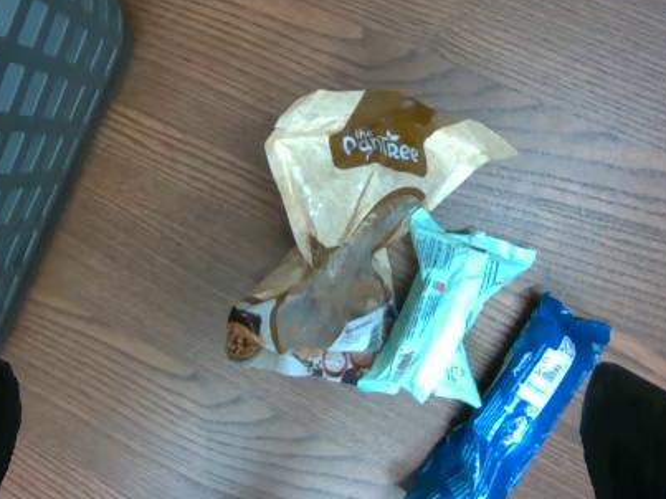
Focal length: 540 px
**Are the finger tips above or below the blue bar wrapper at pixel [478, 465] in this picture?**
Above.

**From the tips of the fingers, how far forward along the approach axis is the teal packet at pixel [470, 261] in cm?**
Roughly 21.4 cm.

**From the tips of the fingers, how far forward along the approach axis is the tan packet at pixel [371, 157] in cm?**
Roughly 22.2 cm.

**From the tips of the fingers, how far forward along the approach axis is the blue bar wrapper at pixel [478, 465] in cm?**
Roughly 16.1 cm.

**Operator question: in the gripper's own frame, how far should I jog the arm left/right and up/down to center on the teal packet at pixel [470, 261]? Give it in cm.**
Right by 10.9 cm / down by 10.7 cm.

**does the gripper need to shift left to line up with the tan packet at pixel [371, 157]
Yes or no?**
No.

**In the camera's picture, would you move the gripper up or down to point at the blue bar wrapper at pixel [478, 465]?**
Down.

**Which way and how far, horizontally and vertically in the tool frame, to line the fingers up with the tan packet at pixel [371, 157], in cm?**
Right by 4.4 cm / down by 4.1 cm.

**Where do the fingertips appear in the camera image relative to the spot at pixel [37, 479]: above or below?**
Above.

